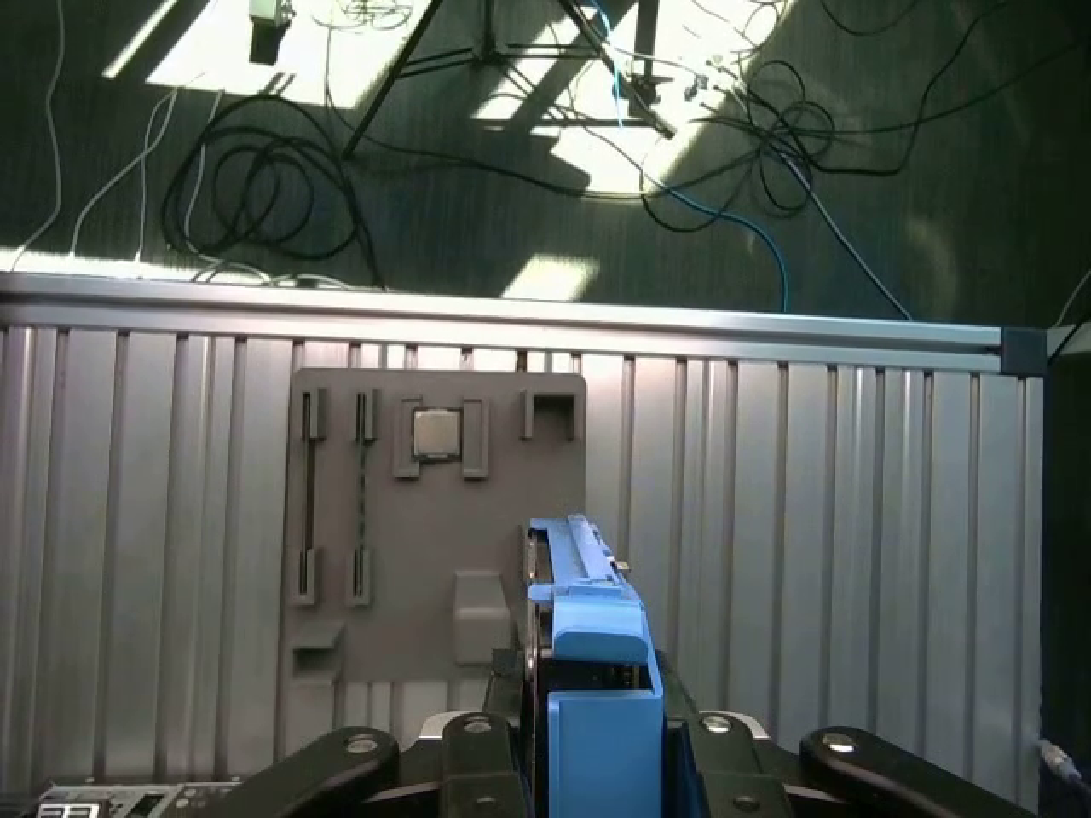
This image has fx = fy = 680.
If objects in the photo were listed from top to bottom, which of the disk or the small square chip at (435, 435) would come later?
the disk
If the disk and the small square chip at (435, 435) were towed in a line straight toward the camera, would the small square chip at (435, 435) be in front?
no
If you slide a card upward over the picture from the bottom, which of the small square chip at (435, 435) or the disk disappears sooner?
the disk
